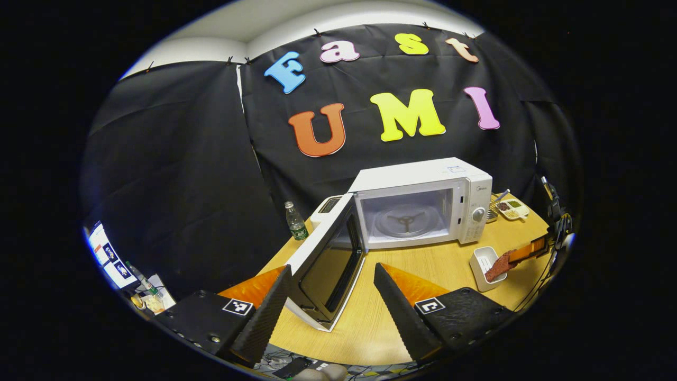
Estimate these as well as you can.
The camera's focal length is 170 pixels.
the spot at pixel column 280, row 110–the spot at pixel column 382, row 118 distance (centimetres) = 54.1
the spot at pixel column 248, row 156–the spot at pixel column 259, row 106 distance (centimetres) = 34.9
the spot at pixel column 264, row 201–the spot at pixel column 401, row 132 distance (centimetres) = 84.1
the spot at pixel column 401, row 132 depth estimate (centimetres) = 74.1
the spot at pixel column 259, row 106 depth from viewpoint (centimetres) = 78.3
